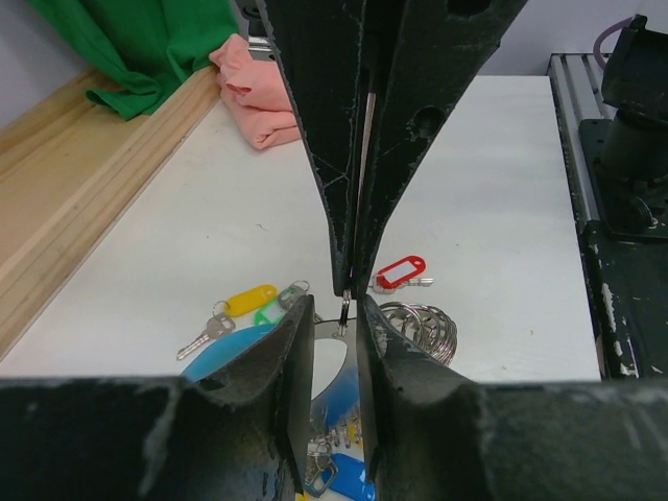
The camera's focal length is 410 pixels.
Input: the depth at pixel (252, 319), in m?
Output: It's about 0.349 m away.
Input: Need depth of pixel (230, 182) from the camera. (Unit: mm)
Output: About 493 mm from the camera.
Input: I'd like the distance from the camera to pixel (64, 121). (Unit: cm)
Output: Looks like 62.3 cm.
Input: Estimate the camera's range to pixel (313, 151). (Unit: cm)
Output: Depth: 10.8 cm.
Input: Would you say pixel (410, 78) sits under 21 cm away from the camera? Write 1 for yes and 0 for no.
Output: 1
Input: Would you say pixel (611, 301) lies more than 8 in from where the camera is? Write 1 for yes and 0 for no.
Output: 1
